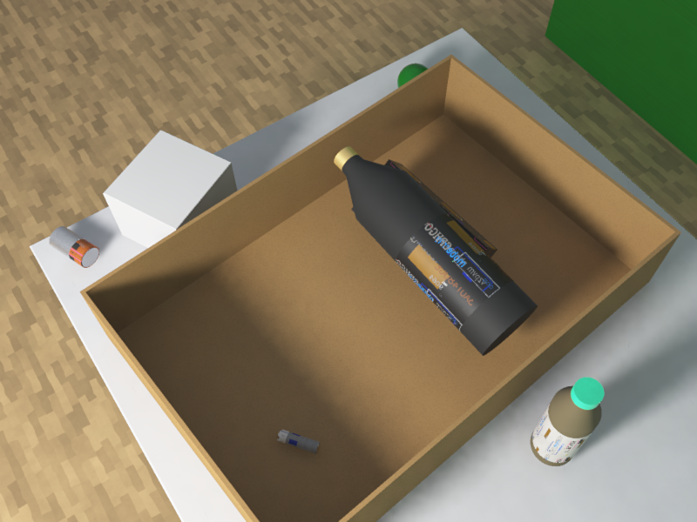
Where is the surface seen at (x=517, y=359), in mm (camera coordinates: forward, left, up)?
(973, -213, -125)

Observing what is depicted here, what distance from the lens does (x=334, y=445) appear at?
91.7 cm

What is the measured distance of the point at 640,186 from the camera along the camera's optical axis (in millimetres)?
1893

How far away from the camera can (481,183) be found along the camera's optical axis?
112.0cm

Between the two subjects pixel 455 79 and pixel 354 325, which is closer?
pixel 354 325

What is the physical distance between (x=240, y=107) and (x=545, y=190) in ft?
3.765

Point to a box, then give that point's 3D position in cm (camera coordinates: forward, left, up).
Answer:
(167,188), at (100.0, 23.5, 9.5)

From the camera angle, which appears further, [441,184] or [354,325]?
[441,184]

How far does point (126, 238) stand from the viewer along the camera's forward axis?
1078mm

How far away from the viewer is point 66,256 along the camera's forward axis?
1045 mm

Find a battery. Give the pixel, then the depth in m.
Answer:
(298, 441), 0.905 m

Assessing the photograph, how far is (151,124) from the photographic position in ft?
6.601

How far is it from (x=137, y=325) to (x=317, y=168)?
319mm

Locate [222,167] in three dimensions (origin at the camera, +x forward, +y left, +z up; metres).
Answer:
(1.017, 0.166, 0.124)

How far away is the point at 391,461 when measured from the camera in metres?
0.906

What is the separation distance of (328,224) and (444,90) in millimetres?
271

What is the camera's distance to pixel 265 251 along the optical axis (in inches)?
41.77

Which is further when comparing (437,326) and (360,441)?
(437,326)

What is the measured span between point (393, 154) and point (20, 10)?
5.283 ft
